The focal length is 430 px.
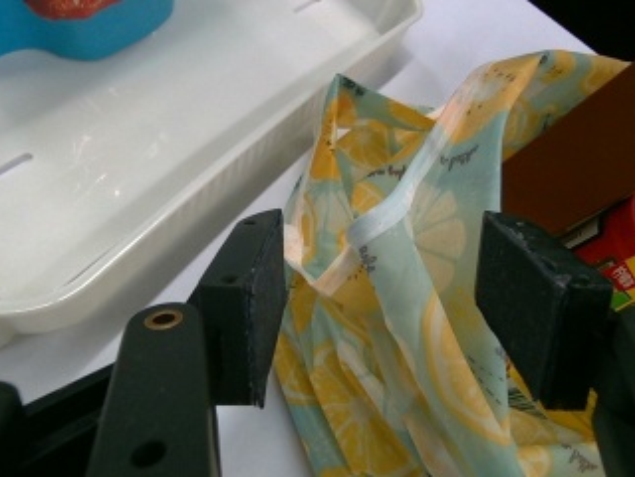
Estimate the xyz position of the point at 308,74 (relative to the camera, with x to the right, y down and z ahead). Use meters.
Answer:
(-0.005, -0.105, 0.277)

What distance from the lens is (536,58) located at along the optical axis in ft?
0.494

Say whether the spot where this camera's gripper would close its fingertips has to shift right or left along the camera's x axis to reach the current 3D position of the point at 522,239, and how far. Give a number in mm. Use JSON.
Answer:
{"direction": "right", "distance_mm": 24}

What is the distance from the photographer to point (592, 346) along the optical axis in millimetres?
67

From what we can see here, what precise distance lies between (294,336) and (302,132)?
4.80 inches

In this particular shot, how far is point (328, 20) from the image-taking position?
0.311 meters

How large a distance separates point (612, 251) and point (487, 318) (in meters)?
0.150

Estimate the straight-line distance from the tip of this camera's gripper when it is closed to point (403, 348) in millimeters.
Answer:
30

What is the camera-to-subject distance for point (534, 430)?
0.581 feet

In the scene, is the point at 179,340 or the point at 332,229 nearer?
the point at 179,340

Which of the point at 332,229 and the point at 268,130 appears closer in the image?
the point at 332,229

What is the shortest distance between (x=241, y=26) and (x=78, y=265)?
0.601 ft

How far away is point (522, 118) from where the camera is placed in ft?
0.707

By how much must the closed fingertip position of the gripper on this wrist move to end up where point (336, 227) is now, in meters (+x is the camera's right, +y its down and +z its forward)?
(-0.008, -0.006, 0.061)

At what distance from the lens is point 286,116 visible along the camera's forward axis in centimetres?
20.3

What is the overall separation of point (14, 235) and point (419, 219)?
0.509 ft

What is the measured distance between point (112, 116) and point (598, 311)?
21.8 centimetres

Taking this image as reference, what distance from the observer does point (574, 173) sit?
20.3 cm

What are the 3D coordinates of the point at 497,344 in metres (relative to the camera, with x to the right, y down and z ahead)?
(0.052, 0.031, 0.122)

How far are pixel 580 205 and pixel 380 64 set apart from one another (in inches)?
6.68

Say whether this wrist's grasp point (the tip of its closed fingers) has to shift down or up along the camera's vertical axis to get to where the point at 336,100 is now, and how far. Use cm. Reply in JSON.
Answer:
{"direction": "up", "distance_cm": 6.7}

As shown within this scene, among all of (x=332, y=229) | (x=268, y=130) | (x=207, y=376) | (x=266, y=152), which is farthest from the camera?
(x=266, y=152)

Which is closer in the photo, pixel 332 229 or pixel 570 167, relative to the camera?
pixel 332 229

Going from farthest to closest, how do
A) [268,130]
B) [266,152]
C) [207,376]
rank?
[266,152]
[268,130]
[207,376]

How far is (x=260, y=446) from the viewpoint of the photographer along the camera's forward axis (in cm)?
16.6

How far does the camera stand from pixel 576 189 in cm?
20.6

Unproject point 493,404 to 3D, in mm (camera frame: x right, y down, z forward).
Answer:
(50, 47, 120)
